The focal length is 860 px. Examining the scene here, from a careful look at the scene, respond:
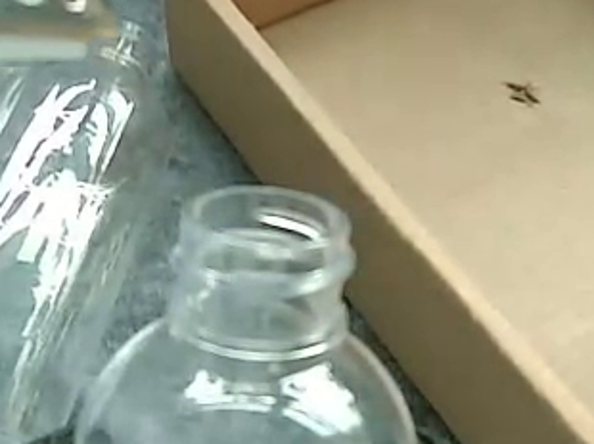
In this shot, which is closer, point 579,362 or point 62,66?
point 579,362

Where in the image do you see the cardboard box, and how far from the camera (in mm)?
(520, 205), 233 mm

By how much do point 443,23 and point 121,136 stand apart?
0.104 m

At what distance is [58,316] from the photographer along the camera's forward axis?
200 mm

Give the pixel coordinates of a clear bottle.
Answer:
(251, 376)

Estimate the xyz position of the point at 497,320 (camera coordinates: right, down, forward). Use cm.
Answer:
(3.8, 1.9, 16.6)

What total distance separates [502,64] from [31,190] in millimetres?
139

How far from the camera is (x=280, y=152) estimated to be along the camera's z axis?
0.208m

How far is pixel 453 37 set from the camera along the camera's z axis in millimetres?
264

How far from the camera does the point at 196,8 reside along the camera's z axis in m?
0.211

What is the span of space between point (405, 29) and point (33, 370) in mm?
147

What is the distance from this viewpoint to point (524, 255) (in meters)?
0.224

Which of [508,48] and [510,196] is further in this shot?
[508,48]

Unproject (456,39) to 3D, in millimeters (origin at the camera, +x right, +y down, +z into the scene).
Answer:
(47, -54, 264)

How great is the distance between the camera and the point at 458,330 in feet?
0.573

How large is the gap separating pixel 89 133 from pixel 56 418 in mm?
80

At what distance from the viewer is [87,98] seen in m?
0.236

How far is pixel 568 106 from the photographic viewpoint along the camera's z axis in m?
0.254

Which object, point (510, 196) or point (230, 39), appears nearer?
point (230, 39)
